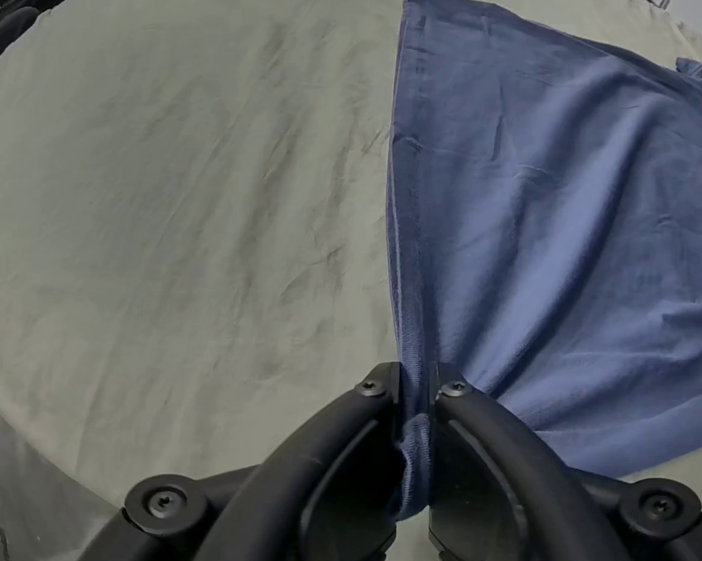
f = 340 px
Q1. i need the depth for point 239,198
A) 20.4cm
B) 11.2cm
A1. A) 20.4cm

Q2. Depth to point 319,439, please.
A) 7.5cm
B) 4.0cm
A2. A) 7.5cm

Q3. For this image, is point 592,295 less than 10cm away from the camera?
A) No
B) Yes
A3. A) No

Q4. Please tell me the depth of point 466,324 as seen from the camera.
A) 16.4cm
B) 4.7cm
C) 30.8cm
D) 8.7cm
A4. A) 16.4cm

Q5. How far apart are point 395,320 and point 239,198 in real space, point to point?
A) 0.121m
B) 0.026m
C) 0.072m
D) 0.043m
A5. A) 0.121m

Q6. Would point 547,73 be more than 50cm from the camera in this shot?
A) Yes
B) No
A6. B) No

